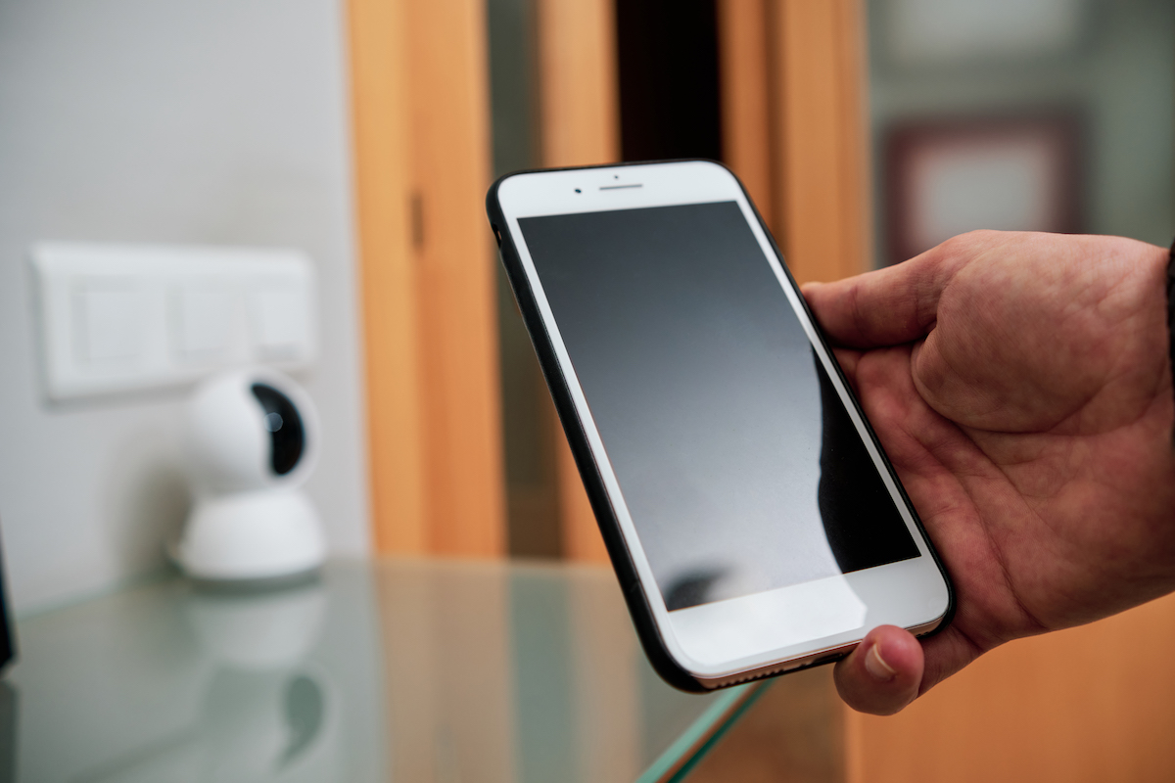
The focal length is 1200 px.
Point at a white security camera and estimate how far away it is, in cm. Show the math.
Pixel: (249, 479)
Opposite edges: (249, 577), (252, 369)
Span in pixels = √((252 - 249)² + (577 - 369)²) = 208 px
True span ≈ 10.5 cm
Distance from the camera = focal length · true span / span in pixels = 1200 · 10.5 / 208 = 60.6 cm
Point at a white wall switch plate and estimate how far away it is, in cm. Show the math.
Pixel: (168, 315)
Opposite edges: (41, 322), (316, 307)
Span in pixels = √((316 - 41)² + (322 - 307)²) = 275 px
True span ≈ 14.4 cm
Distance from the camera = focal length · true span / span in pixels = 1200 · 14.4 / 275 = 62.8 cm
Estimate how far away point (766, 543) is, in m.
0.431
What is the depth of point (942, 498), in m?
0.473
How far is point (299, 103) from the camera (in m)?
0.730
